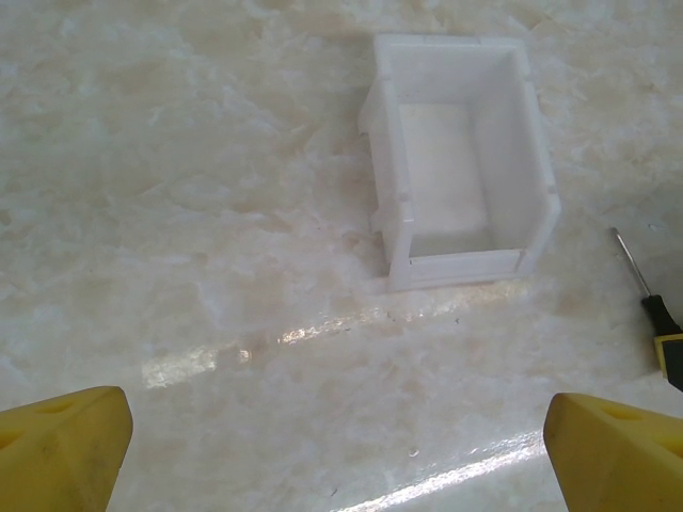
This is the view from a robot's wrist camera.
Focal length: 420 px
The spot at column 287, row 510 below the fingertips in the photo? Yes.
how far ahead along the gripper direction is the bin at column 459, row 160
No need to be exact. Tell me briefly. Roughly 31 cm.
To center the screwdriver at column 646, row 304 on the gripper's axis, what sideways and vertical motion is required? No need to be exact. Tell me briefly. Go 28 cm to the right and 13 cm down.
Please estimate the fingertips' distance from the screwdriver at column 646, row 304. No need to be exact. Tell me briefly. About 40 cm straight-line.
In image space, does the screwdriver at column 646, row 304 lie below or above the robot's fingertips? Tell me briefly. The screwdriver at column 646, row 304 appears above the robot's fingertips in the picture.
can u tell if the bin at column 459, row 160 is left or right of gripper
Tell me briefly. Hmm, right.
